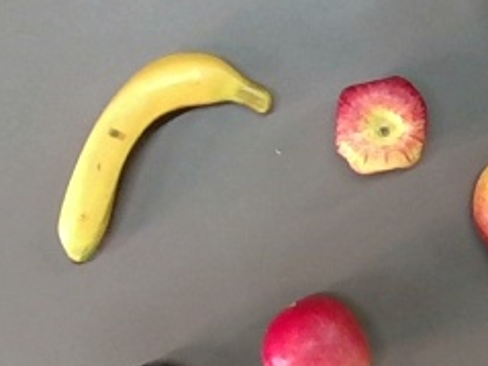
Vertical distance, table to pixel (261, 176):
0.0 centimeters
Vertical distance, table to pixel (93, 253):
1.6 centimeters
